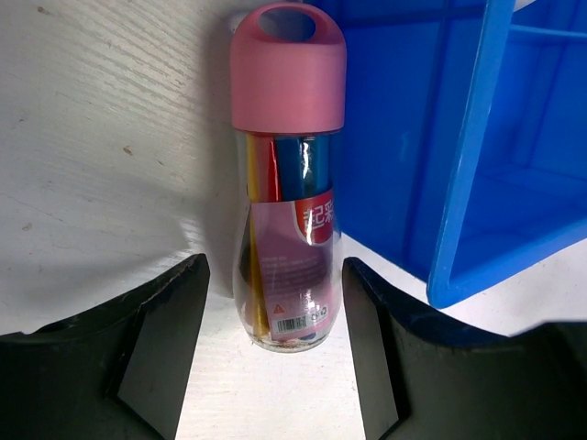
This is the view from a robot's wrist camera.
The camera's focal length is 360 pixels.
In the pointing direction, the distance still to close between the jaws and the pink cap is 2.4 centimetres.
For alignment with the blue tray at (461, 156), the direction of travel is right.
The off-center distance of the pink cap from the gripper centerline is 0.5 centimetres right.
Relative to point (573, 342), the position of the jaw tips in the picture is higher.
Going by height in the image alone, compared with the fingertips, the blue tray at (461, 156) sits higher.
